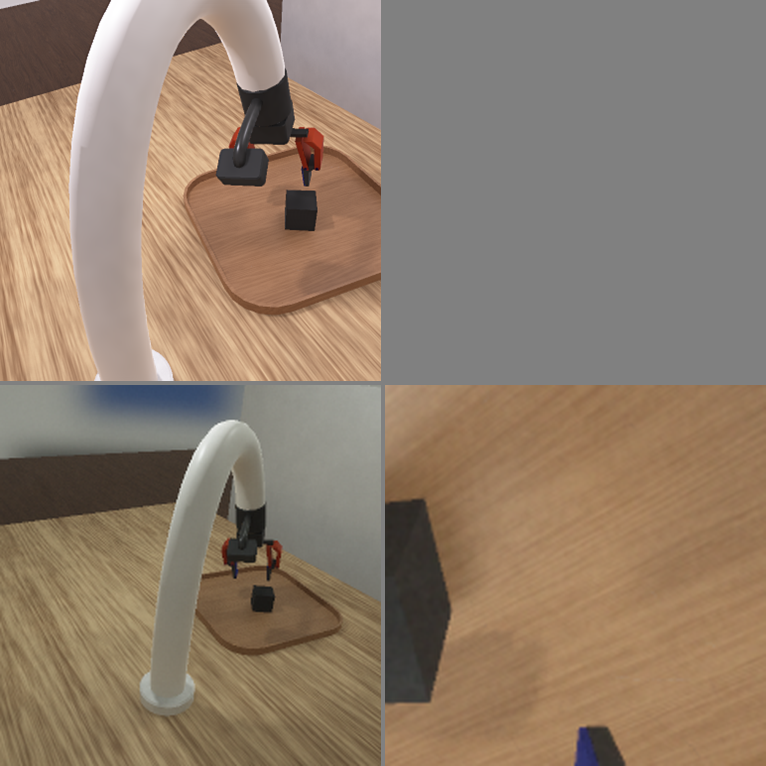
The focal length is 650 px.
Measured from the camera, the farther of the spot at (677, 638) and the spot at (512, 412) is the spot at (677, 638).
Subtracting the depth of the tray at (558, 420) from that of the spot at (704, 609) gives 1.5 inches.
The distance from the camera to the spot at (424, 393) comes out to 6.9 inches.
The spot at (461, 437) is at a depth of 7.2 inches.
